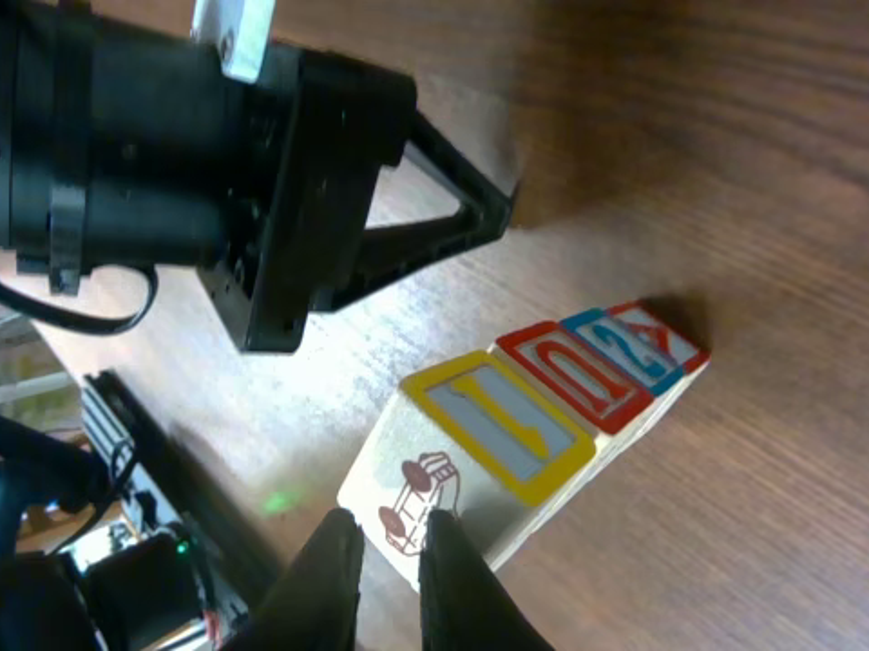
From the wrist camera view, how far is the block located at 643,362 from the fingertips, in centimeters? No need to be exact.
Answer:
9
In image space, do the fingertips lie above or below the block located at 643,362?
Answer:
below
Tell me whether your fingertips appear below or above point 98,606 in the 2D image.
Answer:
above
